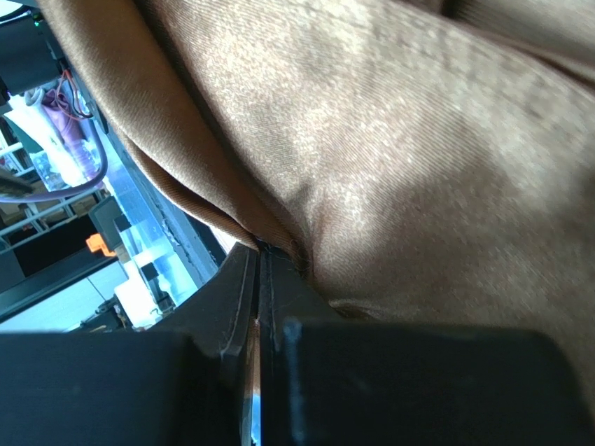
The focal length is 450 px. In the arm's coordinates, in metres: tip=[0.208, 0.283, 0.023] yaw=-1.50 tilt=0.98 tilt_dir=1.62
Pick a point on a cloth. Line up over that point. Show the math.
Cloth: pixel (414, 107)
Spot straight below the gripper: (258, 243)
Gap right in the image: about 0.037 m
Gap up in the image: about 0.077 m
Image right, in the arm's axes = (cos(yaw), sin(yaw)) = (cos(-1.50), sin(-1.50)) = (0.071, -0.997)
Image up, in the arm's axes = (-sin(yaw), cos(yaw)) = (0.997, 0.071)
Move = gap right * image right + gap up * image up = 0.037 * (0.071, -0.997) + 0.077 * (0.997, 0.071) = (0.079, -0.031) m
Target = tip + move = (0.208, 0.283) + (0.079, -0.031) = (0.287, 0.252) m
Distance to move = sqrt(0.079^2 + (-0.031)^2) = 0.085 m
Lined up before moving (within 0.02 m)? 0.085 >= 0.02, so no
